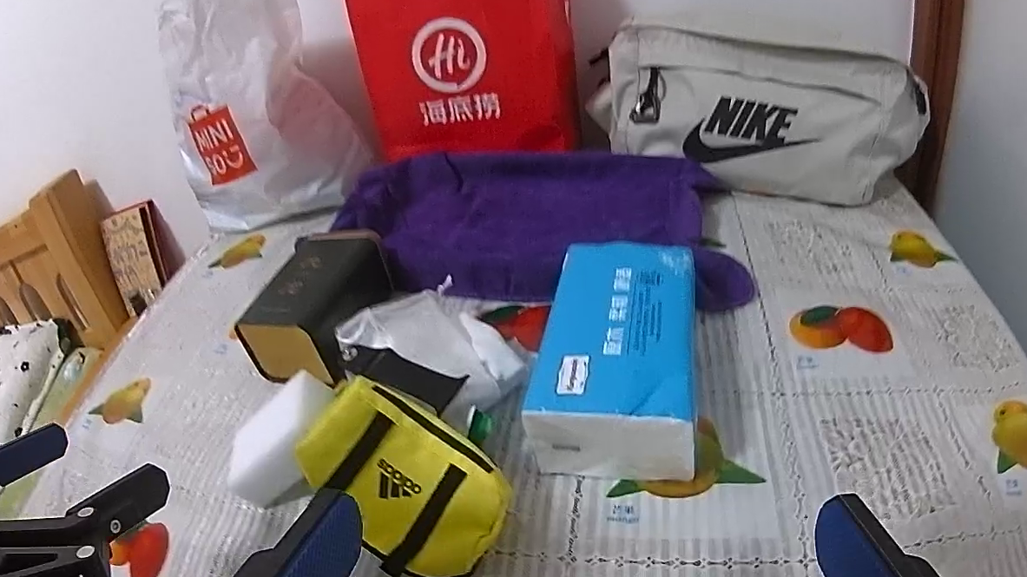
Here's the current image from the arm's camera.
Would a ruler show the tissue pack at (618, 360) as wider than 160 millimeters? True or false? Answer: false
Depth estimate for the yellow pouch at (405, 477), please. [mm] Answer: 256
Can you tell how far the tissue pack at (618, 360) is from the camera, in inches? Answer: 11.1
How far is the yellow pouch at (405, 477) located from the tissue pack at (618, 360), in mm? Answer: 127
